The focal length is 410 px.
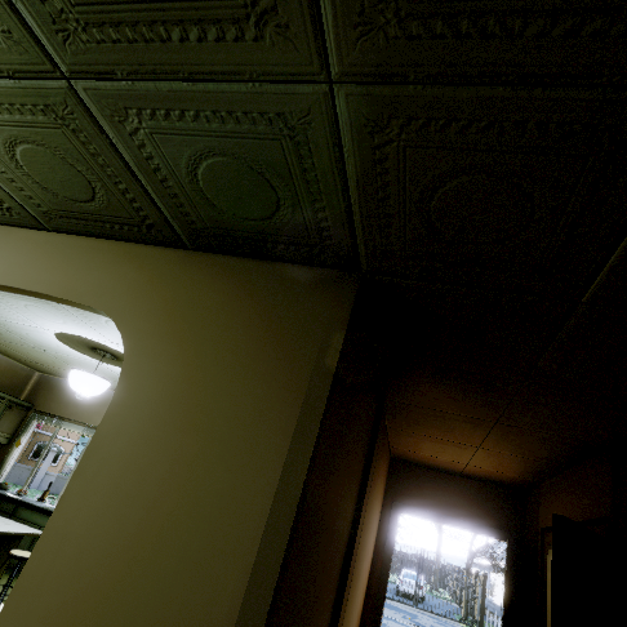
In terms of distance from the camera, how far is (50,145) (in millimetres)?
1906

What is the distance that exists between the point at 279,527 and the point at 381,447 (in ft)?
9.99

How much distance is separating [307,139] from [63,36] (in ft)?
2.77

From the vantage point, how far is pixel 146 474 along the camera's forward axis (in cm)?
179

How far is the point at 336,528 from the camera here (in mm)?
2513

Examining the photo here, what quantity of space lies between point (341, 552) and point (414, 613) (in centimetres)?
2318

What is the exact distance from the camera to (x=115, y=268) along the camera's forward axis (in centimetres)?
243

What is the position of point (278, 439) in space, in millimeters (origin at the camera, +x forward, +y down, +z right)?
(1750, 526, -144)

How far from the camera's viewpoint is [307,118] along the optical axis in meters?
1.37

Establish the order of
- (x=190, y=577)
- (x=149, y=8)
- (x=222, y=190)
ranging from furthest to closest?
(x=222, y=190) > (x=190, y=577) > (x=149, y=8)

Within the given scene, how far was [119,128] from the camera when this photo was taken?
168 cm

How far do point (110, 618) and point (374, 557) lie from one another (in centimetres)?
494

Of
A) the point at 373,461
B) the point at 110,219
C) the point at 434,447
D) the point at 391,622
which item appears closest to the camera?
the point at 110,219

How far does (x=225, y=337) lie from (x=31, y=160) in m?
1.25

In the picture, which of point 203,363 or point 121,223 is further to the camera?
point 121,223

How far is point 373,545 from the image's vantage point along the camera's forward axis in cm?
544

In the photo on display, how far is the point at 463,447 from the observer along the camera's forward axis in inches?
176

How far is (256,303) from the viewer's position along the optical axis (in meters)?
2.12

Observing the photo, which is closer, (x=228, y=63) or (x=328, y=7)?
(x=328, y=7)

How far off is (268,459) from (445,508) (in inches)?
198

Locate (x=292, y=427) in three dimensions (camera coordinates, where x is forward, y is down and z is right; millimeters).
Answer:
(1763, 482, -85)

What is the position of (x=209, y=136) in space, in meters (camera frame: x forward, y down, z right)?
(1.57, -0.67, -0.39)

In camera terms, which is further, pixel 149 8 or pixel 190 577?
pixel 190 577
